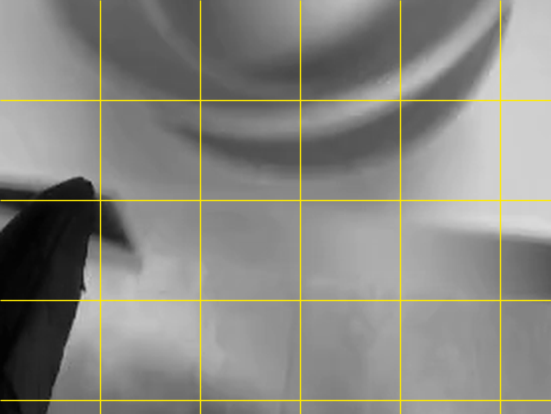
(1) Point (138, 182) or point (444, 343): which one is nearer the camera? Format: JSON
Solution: {"answer": "point (138, 182)"}
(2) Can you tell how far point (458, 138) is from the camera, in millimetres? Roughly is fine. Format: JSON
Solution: {"answer_mm": 233}
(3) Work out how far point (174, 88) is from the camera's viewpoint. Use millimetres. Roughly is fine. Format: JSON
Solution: {"answer_mm": 243}
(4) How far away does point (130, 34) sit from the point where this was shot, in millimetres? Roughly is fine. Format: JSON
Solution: {"answer_mm": 254}
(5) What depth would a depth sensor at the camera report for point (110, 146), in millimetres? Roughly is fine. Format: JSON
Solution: {"answer_mm": 259}
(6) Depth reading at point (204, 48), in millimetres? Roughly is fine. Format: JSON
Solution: {"answer_mm": 251}
